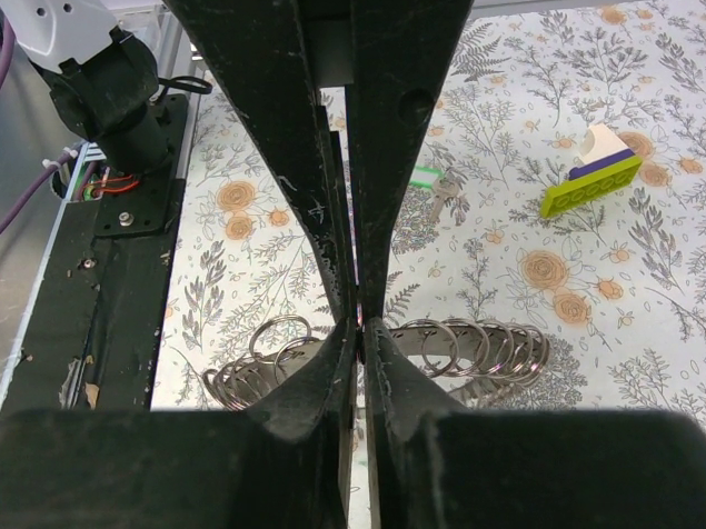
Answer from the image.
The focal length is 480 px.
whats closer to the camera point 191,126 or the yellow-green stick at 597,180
The yellow-green stick at 597,180.

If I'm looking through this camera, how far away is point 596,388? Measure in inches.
14.1 inches.

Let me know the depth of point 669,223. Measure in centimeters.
42.7 centimeters.

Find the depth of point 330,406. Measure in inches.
3.2 inches.

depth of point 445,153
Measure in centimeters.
49.4 centimeters.

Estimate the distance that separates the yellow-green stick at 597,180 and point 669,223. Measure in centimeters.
7.9 centimeters.

